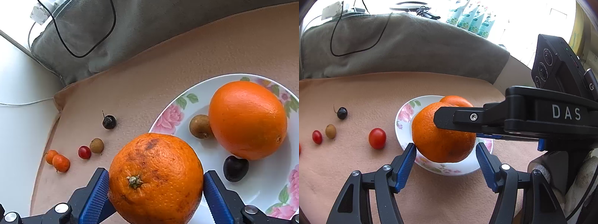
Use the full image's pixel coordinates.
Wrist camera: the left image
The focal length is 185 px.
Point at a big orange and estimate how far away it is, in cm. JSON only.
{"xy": [156, 182], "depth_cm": 10.0}
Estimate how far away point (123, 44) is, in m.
0.33
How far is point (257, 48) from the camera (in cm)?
21.0
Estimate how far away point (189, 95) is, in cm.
21.6
